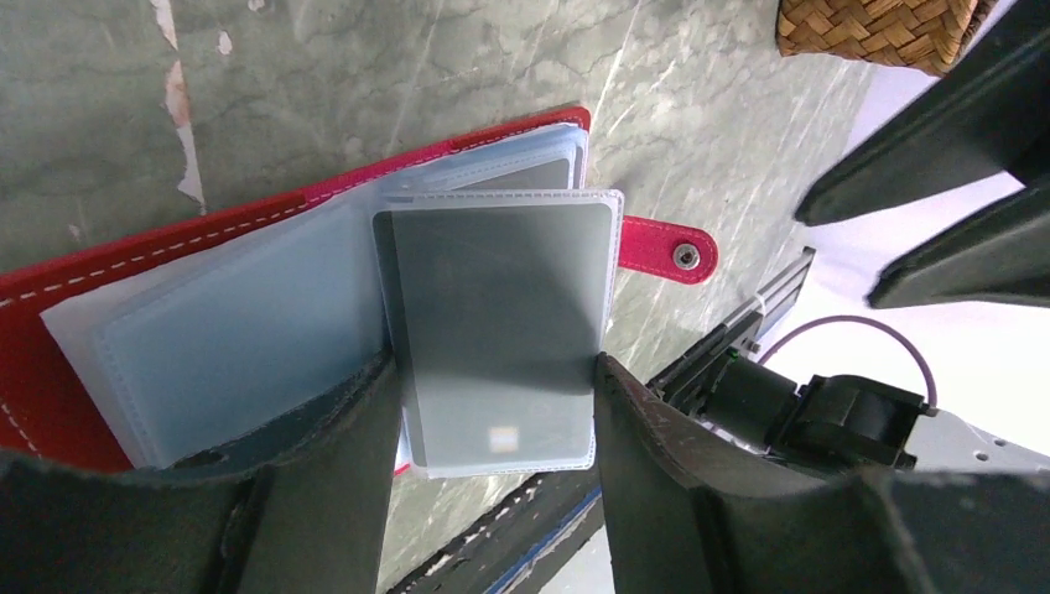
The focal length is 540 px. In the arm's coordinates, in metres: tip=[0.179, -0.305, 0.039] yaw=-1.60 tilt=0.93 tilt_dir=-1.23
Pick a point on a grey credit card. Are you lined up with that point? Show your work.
Grey credit card: pixel (495, 322)
Spot straight below the gripper: (501, 362)
Offset right in the image: about -0.005 m
Offset up in the image: about 0.018 m
Image right, in the arm's axes = (cos(yaw), sin(yaw)) = (cos(-1.60), sin(-1.60)) = (-0.029, -1.000)
Image up, in the arm's axes = (-sin(yaw), cos(yaw)) = (1.000, -0.029)
Move = offset right * image right + offset up * image up = -0.005 * (-0.029, -1.000) + 0.018 * (1.000, -0.029) = (0.018, 0.004) m
Target = tip + move = (0.179, -0.305) + (0.018, 0.004) = (0.197, -0.301) m
Distance to move = sqrt(0.018^2 + 0.004^2) = 0.018 m
Lined up (within 0.02 m)? 0.018 < 0.02, so yes
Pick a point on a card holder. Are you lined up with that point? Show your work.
Card holder: pixel (125, 265)
Spot straight below the gripper: (501, 362)
Offset right in the image: about -0.068 m
Offset up in the image: about 0.052 m
Image right, in the arm's axes = (cos(yaw), sin(yaw)) = (cos(-1.60), sin(-1.60)) = (-0.029, -1.000)
Image up, in the arm's axes = (-sin(yaw), cos(yaw)) = (1.000, -0.029)
Move = offset right * image right + offset up * image up = -0.068 * (-0.029, -1.000) + 0.052 * (1.000, -0.029) = (0.054, 0.066) m
Target = tip + move = (0.179, -0.305) + (0.054, 0.066) = (0.233, -0.239) m
Distance to move = sqrt(0.054^2 + 0.066^2) = 0.085 m
Lined up (within 0.02 m)? 0.085 >= 0.02, so no
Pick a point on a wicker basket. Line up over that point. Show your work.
Wicker basket: pixel (880, 30)
Spot straight below the gripper: (501, 362)
Offset right in the image: about 0.225 m
Offset up in the image: about 0.068 m
Image right, in the arm's axes = (cos(yaw), sin(yaw)) = (cos(-1.60), sin(-1.60)) = (-0.029, -1.000)
Image up, in the arm's axes = (-sin(yaw), cos(yaw)) = (1.000, -0.029)
Move = offset right * image right + offset up * image up = 0.225 * (-0.029, -1.000) + 0.068 * (1.000, -0.029) = (0.061, -0.227) m
Target = tip + move = (0.179, -0.305) + (0.061, -0.227) = (0.240, -0.532) m
Distance to move = sqrt(0.061^2 + (-0.227)^2) = 0.235 m
Already lined up (within 0.02 m)? 0.235 >= 0.02, so no
